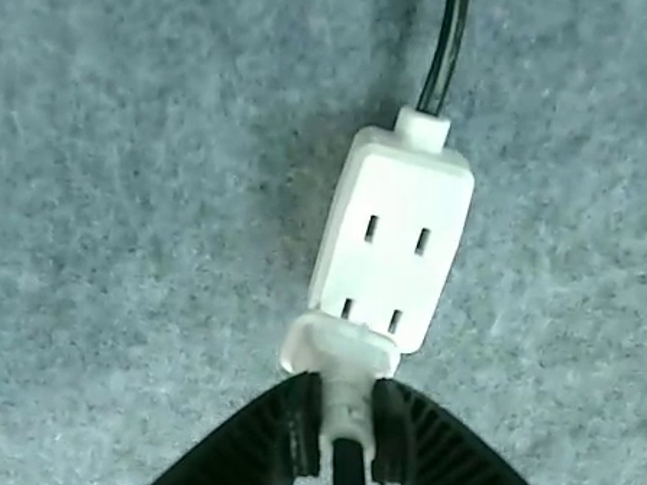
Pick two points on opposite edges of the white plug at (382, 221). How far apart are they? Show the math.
Real span ≈ 2.9 cm
Opposite edges: (332, 205), (456, 246)
Span in pixels = sqrt((456 - 332)^2 + (246 - 205)^2) = 131 px
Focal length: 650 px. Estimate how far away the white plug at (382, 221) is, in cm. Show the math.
Distance = focal length * real span / span in pixels = 650 * 2.9 / 131 = 14.4 cm
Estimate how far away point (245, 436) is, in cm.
10.7
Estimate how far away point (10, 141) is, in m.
0.151
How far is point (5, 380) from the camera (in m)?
0.175
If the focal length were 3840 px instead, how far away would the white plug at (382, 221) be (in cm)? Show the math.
Distance = focal length * real span / span in pixels = 3840 * 2.9 / 131 = 85.0 cm
